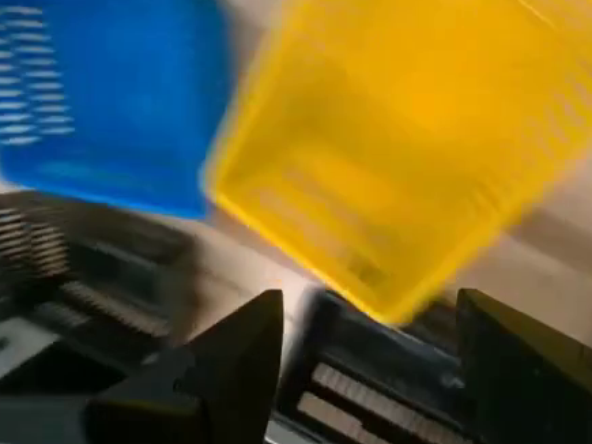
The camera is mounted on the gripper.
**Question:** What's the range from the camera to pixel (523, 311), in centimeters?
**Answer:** roughly 23.4 cm

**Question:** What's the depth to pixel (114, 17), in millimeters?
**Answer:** roughly 255 mm

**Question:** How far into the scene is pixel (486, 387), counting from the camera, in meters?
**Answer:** roughly 0.086 m

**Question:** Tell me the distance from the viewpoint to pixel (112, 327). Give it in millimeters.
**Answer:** roughly 367 mm

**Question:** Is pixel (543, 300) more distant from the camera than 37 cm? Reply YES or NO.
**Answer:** NO

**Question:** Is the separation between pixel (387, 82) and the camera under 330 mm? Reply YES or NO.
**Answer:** YES

